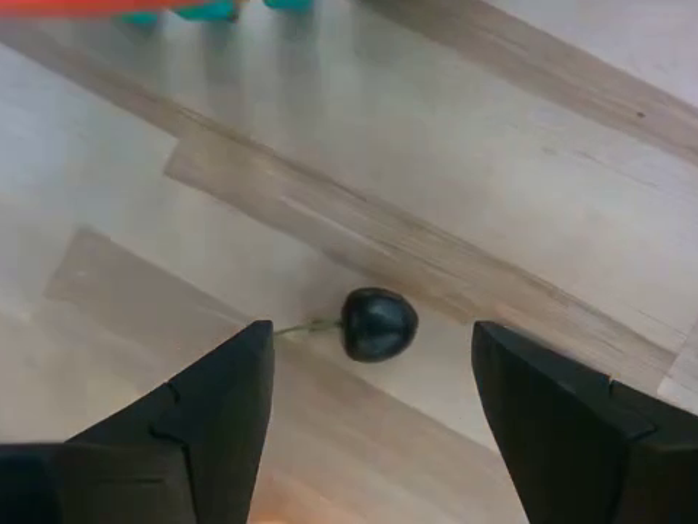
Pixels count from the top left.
[request] Can you confirm the stem at column 310, row 328 lies to the right of the end effector? Return JSON.
[reply] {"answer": false}
[request] How far into the scene is the stem at column 310, row 328, counting from the camera? Give it in mm. Return JSON.
[reply] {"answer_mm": 166}
